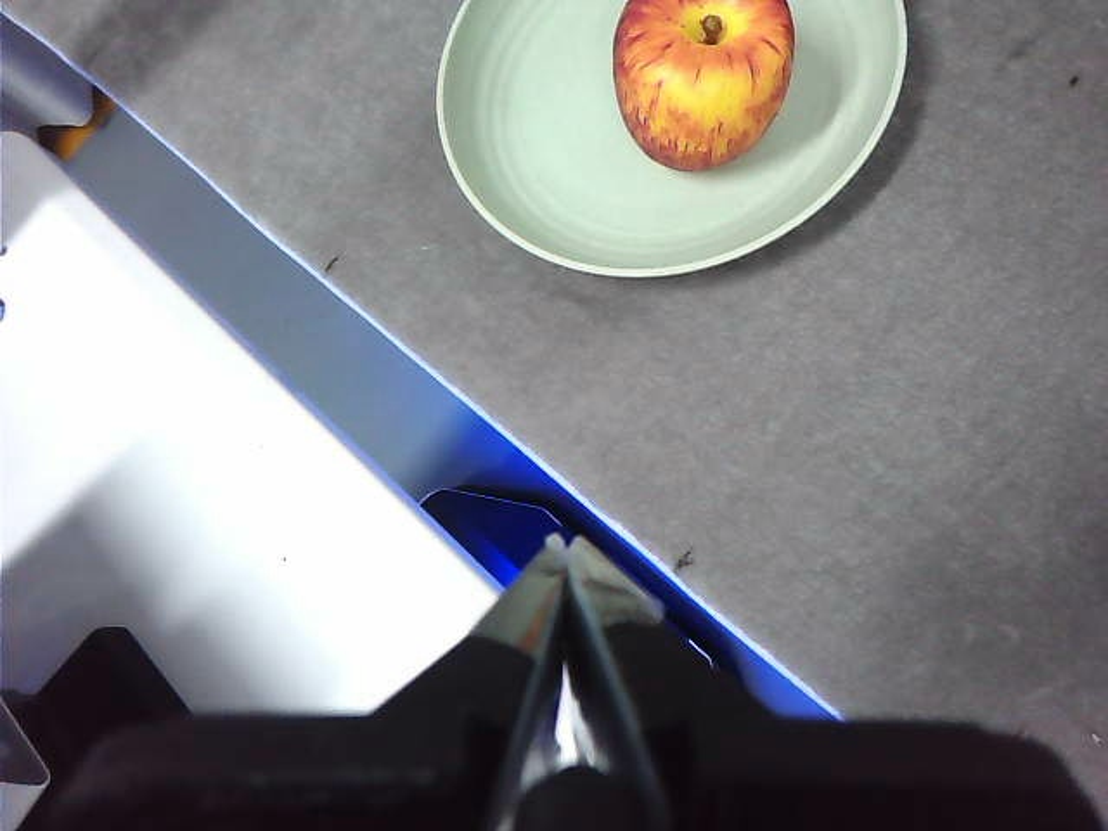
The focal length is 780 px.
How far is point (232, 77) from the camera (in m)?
0.430
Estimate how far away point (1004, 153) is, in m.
0.317
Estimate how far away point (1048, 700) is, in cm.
26.7
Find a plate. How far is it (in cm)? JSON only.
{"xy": [554, 154], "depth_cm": 36.9}
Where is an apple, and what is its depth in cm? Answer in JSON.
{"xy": [703, 80], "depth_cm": 28.3}
